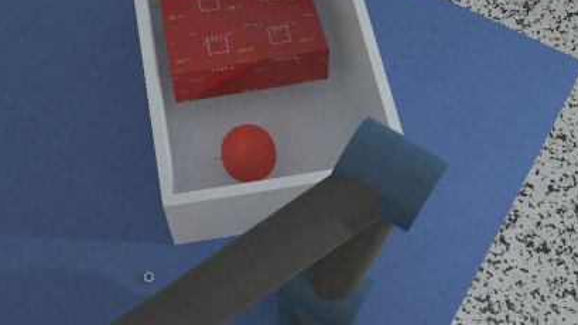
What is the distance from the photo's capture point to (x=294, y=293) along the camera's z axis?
3.025ft

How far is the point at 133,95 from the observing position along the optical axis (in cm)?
119.1

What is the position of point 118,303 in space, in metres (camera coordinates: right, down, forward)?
(-0.230, 0.191, 1.079)

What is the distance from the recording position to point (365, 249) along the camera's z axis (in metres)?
0.83

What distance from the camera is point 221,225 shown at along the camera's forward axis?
3.498 feet

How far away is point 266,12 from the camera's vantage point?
115.8cm

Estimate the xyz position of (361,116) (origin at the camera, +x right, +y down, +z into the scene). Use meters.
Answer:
(0.100, -0.065, 1.154)

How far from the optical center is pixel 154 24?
123.4 cm

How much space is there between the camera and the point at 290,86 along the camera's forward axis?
120.5 centimetres

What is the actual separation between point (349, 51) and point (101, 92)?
0.38m

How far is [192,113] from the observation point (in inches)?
46.52

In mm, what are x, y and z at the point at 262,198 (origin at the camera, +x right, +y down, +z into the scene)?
(-33, 44, 993)

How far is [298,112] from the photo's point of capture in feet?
3.91
